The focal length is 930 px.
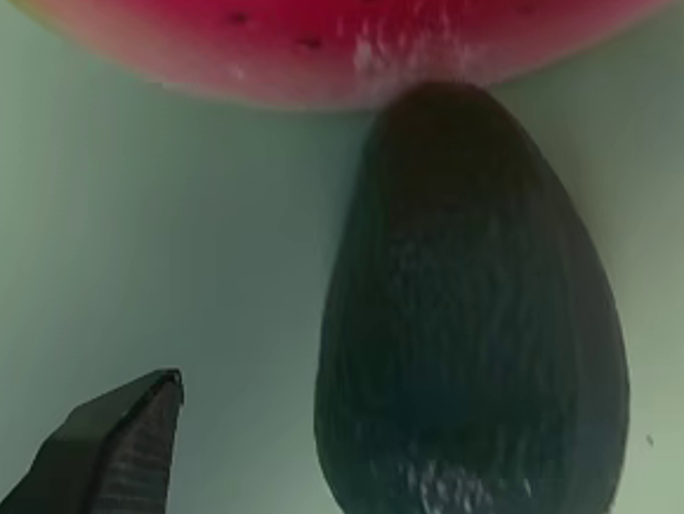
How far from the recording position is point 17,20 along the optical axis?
0.186 meters

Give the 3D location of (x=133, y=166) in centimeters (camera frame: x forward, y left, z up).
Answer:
(18.7, 4.1, 1.8)

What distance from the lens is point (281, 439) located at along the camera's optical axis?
188 millimetres

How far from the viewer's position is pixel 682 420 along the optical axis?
7.31 inches

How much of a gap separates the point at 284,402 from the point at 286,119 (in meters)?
0.057

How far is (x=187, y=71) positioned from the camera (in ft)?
0.547

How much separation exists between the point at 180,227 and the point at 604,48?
0.301 feet

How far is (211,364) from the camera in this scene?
0.188 m

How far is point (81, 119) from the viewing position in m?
0.186

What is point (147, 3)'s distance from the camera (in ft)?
0.497

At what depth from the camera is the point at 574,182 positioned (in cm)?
18.7

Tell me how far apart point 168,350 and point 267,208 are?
0.114 ft

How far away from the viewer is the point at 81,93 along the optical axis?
0.186 metres

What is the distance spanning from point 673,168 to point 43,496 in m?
0.141

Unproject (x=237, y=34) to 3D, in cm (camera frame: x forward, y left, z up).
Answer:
(15.9, 1.7, 3.7)

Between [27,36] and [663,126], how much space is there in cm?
12.6

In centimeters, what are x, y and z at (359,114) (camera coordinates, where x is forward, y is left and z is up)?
(18.8, -0.4, 2.8)
